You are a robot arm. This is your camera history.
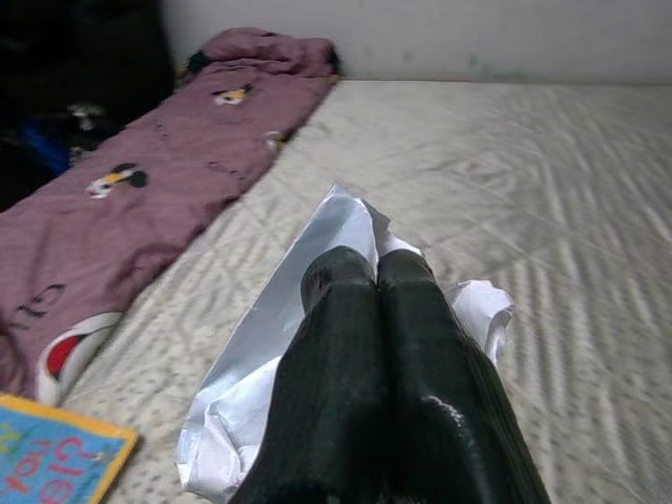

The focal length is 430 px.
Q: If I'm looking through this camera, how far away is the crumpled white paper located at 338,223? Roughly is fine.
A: It's about 5 inches away.
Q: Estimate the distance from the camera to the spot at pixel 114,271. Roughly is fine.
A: Estimated at 24 inches.
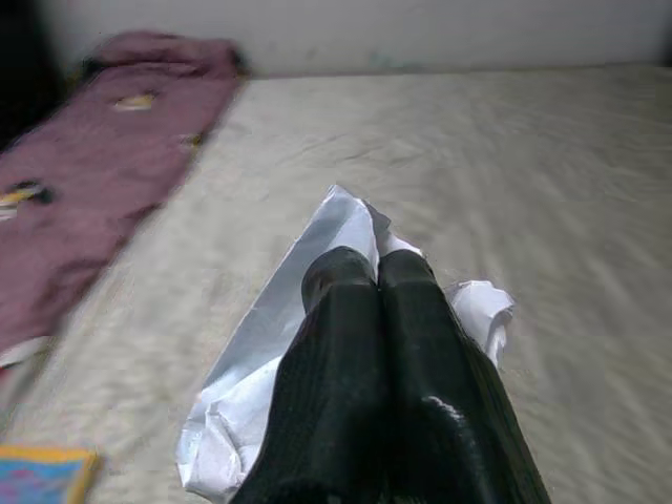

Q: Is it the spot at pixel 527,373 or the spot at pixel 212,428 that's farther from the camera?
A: The spot at pixel 527,373, it's more distant.
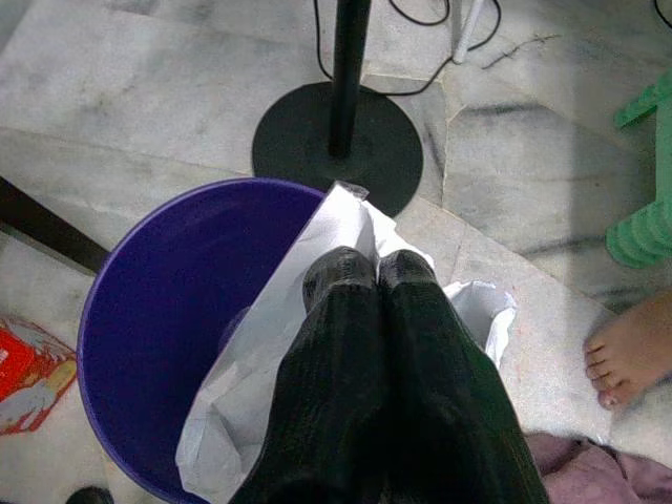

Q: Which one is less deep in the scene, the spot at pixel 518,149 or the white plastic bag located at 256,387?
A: The white plastic bag located at 256,387 is nearer the lens.
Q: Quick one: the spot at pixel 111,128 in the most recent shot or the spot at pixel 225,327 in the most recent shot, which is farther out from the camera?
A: The spot at pixel 111,128 in the most recent shot, by depth.
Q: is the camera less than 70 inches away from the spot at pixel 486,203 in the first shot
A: yes
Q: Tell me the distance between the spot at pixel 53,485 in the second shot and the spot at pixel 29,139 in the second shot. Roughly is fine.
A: ~34 inches
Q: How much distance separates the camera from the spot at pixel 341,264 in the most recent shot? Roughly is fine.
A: I'd say 3 inches.
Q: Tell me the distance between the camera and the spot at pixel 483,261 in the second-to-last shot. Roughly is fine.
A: Roughly 25 inches.
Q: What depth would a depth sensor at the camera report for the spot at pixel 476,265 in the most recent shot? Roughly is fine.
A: It's roughly 27 inches from the lens.
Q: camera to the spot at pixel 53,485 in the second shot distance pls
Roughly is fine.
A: Close to 16 inches.
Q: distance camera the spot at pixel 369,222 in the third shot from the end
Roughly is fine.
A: Roughly 4 inches from the viewpoint.
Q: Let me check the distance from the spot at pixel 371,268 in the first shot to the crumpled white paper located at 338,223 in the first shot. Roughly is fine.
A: Just about 1 inch.
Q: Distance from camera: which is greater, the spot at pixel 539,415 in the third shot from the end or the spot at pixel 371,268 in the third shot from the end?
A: Farther: the spot at pixel 539,415 in the third shot from the end
